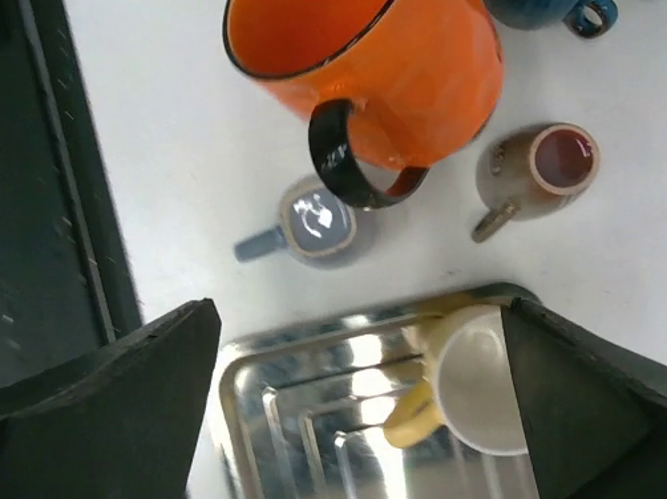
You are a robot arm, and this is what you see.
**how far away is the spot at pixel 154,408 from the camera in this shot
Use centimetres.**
Roughly 10.8 centimetres from the viewpoint.

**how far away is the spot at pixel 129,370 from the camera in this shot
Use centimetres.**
Roughly 9.7 centimetres from the viewpoint.

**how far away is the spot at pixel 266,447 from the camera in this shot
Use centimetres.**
Roughly 39.1 centimetres from the viewpoint.

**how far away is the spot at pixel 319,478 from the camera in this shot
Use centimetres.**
Roughly 38.9 centimetres from the viewpoint.

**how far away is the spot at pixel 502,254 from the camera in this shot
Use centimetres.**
Roughly 37.9 centimetres from the viewpoint.

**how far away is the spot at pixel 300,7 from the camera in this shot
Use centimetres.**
Roughly 22.0 centimetres from the viewpoint.

